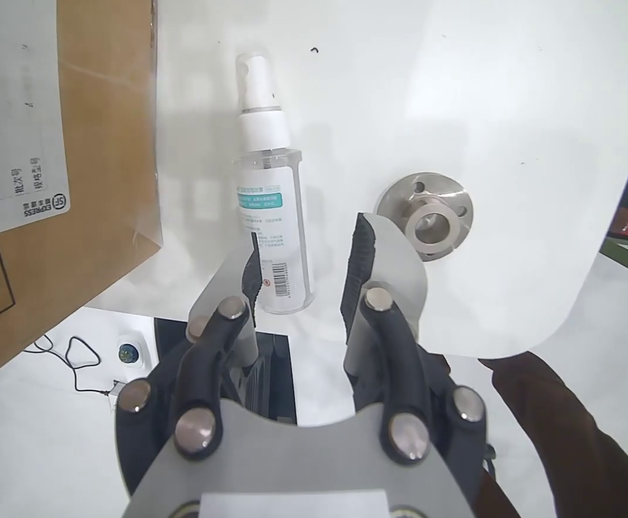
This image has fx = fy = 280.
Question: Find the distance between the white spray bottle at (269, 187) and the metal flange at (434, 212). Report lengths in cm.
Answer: 9.1

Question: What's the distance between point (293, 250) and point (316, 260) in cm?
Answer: 4.2

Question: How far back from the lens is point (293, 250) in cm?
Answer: 16.3

